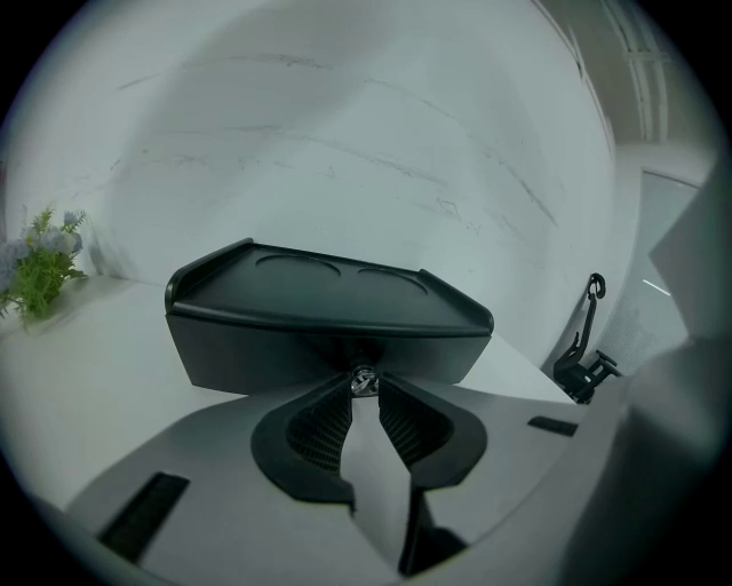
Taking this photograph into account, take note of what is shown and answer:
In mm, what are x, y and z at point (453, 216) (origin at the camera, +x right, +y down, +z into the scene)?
(129, -110, 227)

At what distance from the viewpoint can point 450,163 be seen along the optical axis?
19.1 centimetres

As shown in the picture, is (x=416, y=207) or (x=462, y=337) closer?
(x=462, y=337)

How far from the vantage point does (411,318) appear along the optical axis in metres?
0.121

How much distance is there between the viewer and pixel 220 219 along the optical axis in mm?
150

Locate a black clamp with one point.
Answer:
(573, 373)

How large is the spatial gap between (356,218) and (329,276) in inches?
3.58

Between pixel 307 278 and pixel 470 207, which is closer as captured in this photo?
pixel 307 278

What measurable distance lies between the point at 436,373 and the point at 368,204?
191 millimetres

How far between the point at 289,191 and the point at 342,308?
0.144 metres

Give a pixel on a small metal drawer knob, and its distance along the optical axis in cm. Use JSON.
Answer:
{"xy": [361, 378], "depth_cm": 10.0}

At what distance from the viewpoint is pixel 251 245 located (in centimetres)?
16.5

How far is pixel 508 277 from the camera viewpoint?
32.4 centimetres

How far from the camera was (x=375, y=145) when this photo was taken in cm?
16.3

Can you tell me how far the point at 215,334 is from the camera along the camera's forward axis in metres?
0.084

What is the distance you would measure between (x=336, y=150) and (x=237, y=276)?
0.532 ft

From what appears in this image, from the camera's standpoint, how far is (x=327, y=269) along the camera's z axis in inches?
6.03

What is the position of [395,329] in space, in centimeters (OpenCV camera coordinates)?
(1.9, 2.4, 11.0)

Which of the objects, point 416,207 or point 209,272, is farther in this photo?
point 416,207
